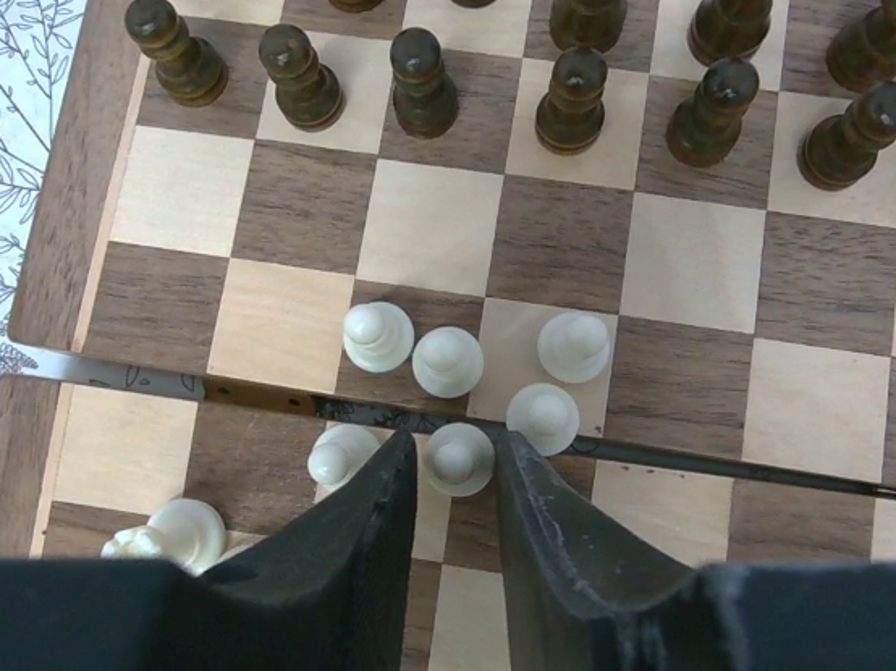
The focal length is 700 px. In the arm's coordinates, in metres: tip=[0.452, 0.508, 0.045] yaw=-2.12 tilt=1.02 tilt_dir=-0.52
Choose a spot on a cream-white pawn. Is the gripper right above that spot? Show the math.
Cream-white pawn: pixel (380, 335)
Going straight down, the gripper lands at: (457, 444)
Gap right in the image ≈ -0.014 m
Gap up in the image ≈ 0.022 m
Image right, in the arm's axes = (cos(yaw), sin(yaw)) = (cos(-2.12), sin(-2.12)) = (-0.522, -0.853)
Image up, in the arm's axes = (-sin(yaw), cos(yaw)) = (0.853, -0.522)
Move = gap right · image right + gap up · image up = -0.014 · (-0.522, -0.853) + 0.022 · (0.853, -0.522) = (0.026, 0.000) m
Target = tip + move = (0.452, 0.508) + (0.026, 0.000) = (0.478, 0.508) m
Distance to move = √(0.026² + 0.000²) = 0.026 m
Lined up (within 0.02 m)? 0.026 ≥ 0.02, so no
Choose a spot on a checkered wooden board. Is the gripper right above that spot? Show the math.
Checkered wooden board: pixel (875, 333)
Going straight down, the gripper lands at: (457, 444)
Gap right in the image ≈ 0.094 m
Gap up in the image ≈ 0.024 m
Image right, in the arm's axes = (cos(yaw), sin(yaw)) = (cos(-2.12), sin(-2.12)) = (-0.522, -0.853)
Image up, in the arm's axes = (-sin(yaw), cos(yaw)) = (0.853, -0.522)
Move = gap right · image right + gap up · image up = 0.094 · (-0.522, -0.853) + 0.024 · (0.853, -0.522) = (-0.029, -0.093) m
Target = tip + move = (0.452, 0.508) + (-0.029, -0.093) = (0.423, 0.415) m
Distance to move = √((-0.029)² + (-0.093)²) = 0.097 m
Lined up (within 0.02 m)? 0.097 ≥ 0.02, so no
